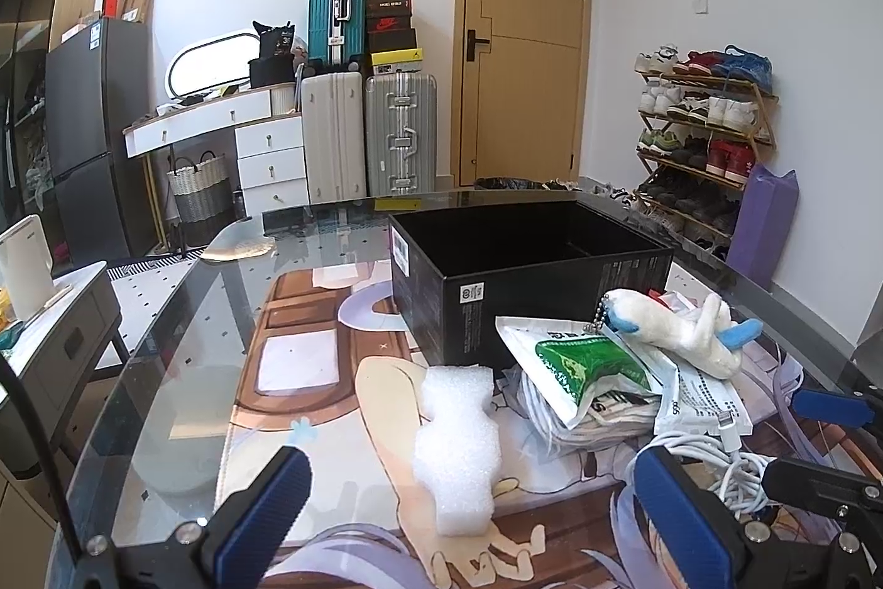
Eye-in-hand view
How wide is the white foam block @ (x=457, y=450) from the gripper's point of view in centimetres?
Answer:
approximately 4 centimetres
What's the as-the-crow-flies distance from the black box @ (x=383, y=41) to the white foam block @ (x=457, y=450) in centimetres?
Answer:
approximately 205 centimetres
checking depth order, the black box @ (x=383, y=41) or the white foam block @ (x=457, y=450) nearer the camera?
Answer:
the white foam block
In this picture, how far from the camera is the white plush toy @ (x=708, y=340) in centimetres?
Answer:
approximately 18 centimetres
